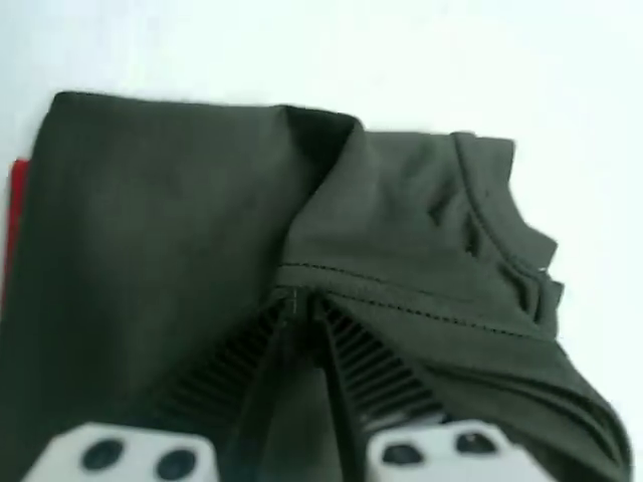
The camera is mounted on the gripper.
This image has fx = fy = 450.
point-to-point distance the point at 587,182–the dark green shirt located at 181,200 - 174 millimeters.
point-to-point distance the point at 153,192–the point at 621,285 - 198 millimeters.
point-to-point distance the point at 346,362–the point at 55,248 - 102 millimeters.
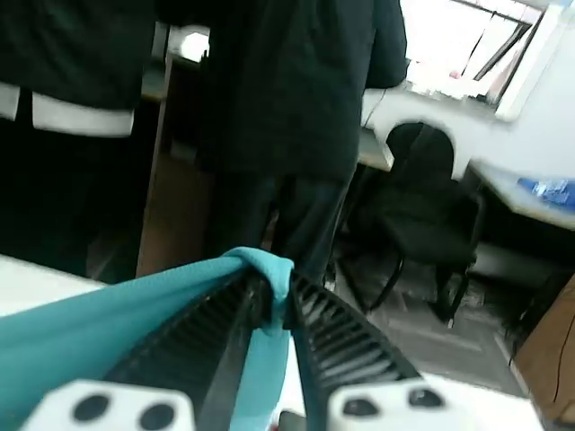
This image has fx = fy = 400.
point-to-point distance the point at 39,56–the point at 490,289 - 2253 millimeters.
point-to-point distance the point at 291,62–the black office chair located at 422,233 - 1247 millimeters.
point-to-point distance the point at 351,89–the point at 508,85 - 1575 millimeters.
